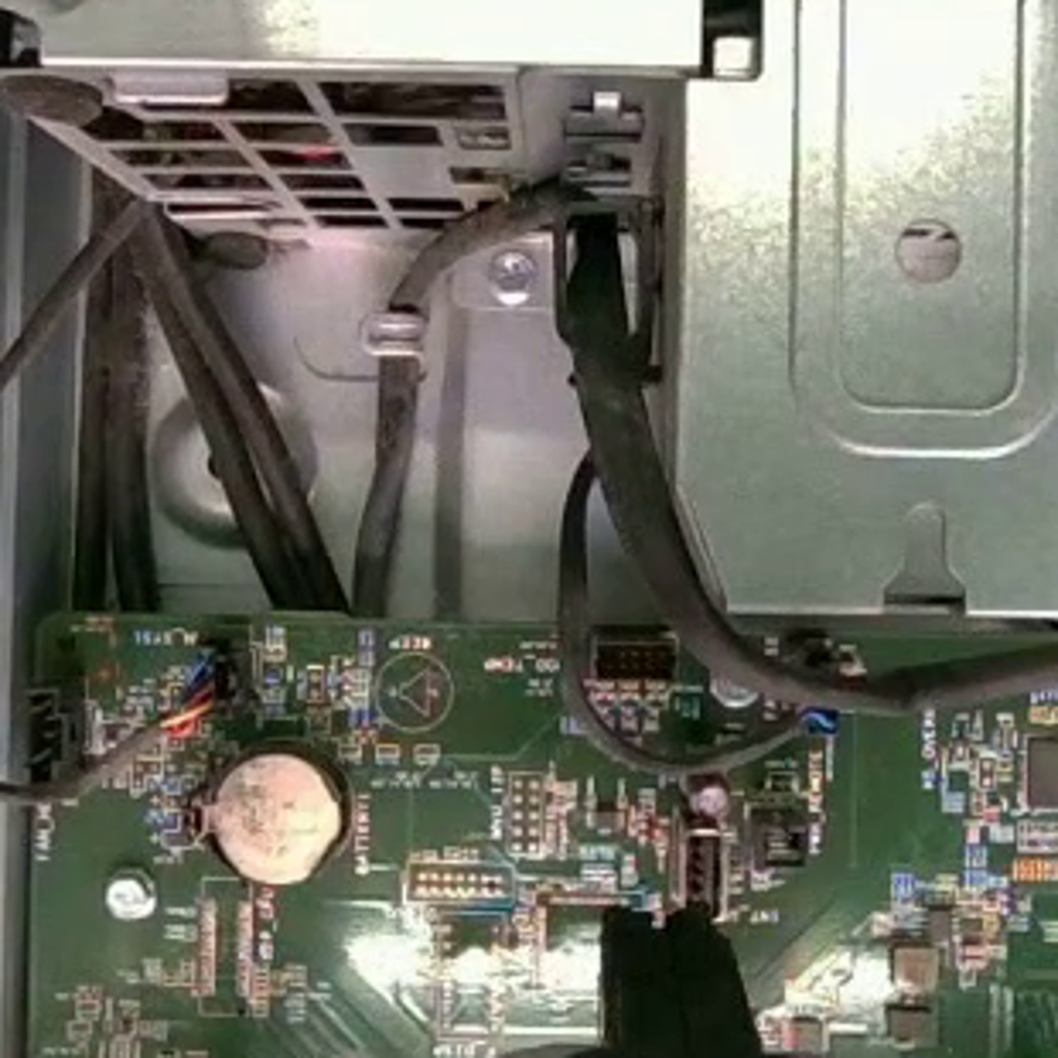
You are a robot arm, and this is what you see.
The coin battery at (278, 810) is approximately 2.0 cm in width.
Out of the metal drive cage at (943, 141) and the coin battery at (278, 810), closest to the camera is the metal drive cage.
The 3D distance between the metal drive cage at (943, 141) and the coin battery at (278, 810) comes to 14.0 cm.
